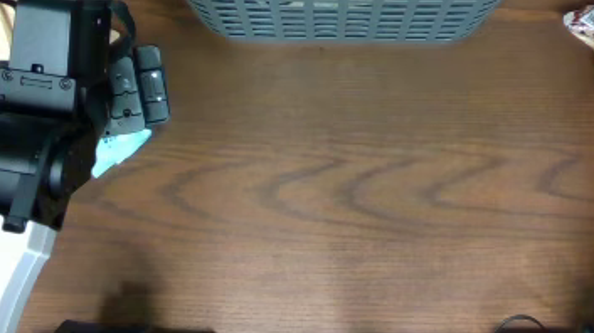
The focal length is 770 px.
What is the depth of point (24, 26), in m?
0.487
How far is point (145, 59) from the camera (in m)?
0.649
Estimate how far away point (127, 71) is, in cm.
62.2
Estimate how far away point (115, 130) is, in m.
0.630
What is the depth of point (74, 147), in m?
0.470
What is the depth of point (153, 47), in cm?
64.9
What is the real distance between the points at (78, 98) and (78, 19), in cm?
5.4
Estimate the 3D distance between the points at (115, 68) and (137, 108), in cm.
3.8
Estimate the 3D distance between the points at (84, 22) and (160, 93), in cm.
15.3
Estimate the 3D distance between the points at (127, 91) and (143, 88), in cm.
2.4
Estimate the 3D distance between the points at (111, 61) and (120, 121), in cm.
5.1
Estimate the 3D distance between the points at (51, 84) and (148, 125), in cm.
16.8
